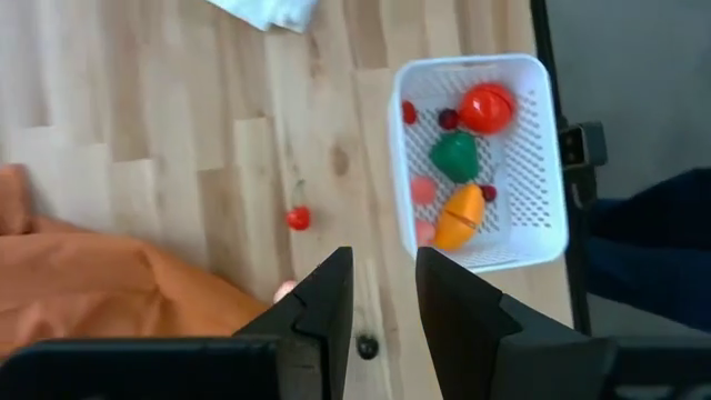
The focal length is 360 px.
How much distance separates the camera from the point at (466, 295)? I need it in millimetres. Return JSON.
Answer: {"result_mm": 73}
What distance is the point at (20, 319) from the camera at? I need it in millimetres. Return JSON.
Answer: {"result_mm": 323}
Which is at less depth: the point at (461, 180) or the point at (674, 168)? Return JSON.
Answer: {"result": "point at (461, 180)"}
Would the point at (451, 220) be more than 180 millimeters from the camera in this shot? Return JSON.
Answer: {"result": true}
